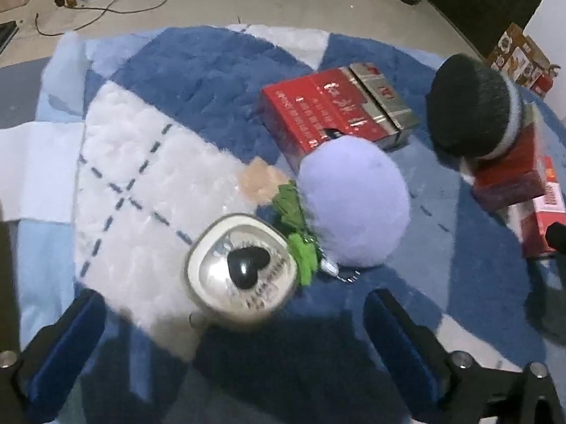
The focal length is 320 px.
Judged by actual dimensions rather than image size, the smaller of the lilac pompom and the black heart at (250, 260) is the black heart.
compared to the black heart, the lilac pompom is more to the right in this shot.
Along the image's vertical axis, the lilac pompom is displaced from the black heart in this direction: up.
